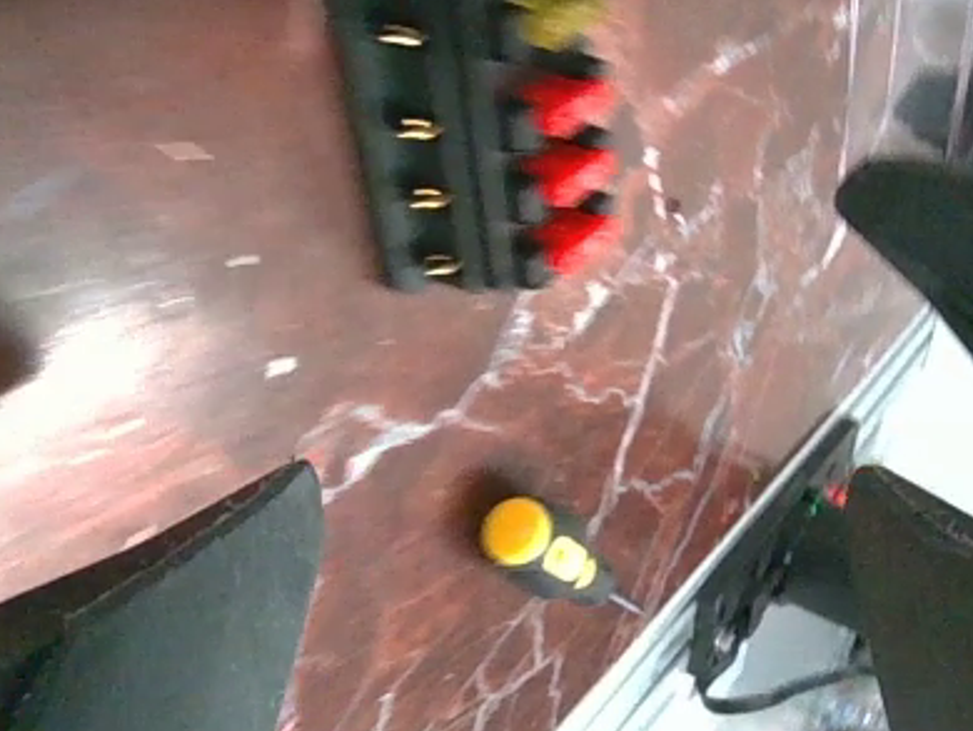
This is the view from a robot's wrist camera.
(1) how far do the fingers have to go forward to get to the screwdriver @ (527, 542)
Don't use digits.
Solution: four centimetres
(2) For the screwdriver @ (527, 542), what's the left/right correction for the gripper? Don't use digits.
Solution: left by one centimetre
